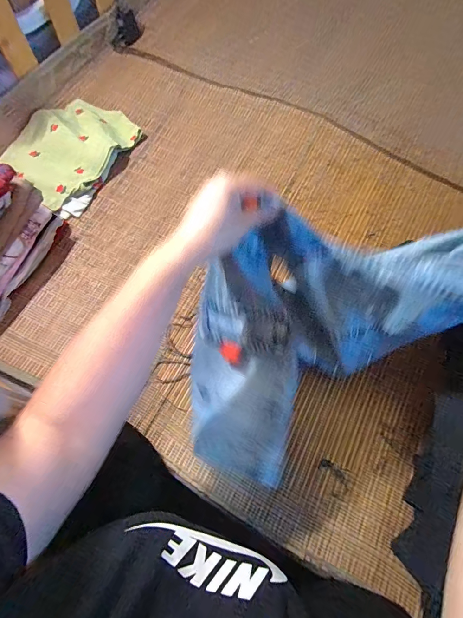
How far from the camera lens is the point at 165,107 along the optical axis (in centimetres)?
75.3

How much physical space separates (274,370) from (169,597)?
0.25 m

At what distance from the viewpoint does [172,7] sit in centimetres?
84.6

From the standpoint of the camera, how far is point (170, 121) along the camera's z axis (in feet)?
2.44

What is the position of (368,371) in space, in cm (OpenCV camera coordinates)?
(23.7, 10.8, 57.0)

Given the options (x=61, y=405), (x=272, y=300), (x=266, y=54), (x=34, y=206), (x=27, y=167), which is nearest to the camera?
(x=61, y=405)

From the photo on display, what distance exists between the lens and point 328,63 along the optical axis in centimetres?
82.4

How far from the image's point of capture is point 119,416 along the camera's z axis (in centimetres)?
32.9

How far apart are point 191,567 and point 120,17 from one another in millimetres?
1073

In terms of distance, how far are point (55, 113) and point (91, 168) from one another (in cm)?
17.5

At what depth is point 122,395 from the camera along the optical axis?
32.8 cm

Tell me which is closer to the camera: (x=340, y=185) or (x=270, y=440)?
(x=270, y=440)

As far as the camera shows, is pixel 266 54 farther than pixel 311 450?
Yes

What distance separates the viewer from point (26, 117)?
678 mm

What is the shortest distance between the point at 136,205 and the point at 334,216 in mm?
405

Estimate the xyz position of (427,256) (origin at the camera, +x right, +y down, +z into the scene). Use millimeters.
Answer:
(230, -62, 386)

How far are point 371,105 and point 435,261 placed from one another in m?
0.58

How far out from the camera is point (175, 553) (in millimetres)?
289

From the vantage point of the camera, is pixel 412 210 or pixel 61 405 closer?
pixel 61 405

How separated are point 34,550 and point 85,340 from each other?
15.8 centimetres

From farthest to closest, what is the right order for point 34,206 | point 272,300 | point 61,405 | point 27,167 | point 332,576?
point 27,167 > point 34,206 > point 332,576 > point 272,300 > point 61,405

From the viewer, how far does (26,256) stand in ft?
1.88

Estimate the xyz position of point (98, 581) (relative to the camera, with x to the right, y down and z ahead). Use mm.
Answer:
(-93, 191, 234)
